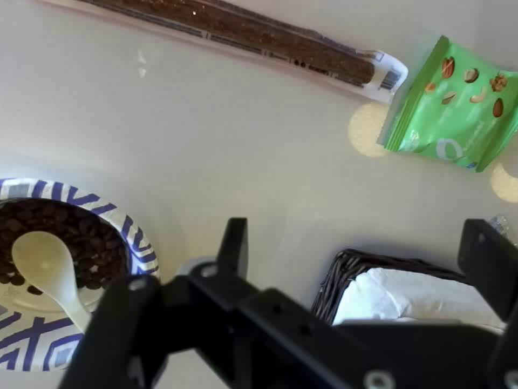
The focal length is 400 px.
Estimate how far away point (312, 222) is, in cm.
33.8
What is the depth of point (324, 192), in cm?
32.8
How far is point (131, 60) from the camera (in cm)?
25.5
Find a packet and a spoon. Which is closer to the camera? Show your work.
Packet: pixel (461, 115), depth ≈ 30.9 cm
Spoon: pixel (41, 255), depth ≈ 28.1 cm
Comparison: 28.1 < 30.9
Closer to the camera: spoon
